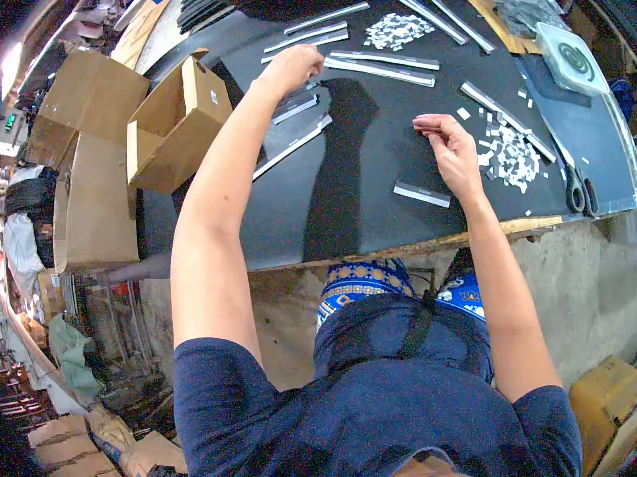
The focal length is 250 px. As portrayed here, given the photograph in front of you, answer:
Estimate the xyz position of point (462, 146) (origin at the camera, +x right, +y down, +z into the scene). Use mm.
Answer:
(180, -117, 253)

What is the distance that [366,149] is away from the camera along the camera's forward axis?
356 mm

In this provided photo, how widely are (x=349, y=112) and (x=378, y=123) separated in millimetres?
54

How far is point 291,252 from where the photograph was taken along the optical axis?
39.1cm

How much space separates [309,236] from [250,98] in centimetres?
22.3

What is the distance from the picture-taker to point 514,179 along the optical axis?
0.899ft

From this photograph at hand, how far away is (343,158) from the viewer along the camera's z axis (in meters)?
0.368

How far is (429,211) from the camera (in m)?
0.325

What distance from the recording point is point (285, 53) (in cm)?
28.2

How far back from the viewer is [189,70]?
0.348 meters

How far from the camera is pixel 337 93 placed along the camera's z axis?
1.228 feet

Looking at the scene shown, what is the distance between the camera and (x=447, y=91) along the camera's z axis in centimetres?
30.9

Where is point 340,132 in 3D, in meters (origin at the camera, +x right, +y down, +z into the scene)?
(0.035, -0.173, 0.370)

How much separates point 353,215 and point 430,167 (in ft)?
0.448

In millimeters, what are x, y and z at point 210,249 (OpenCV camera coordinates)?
(-105, 11, 222)

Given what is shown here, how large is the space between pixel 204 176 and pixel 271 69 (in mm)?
181
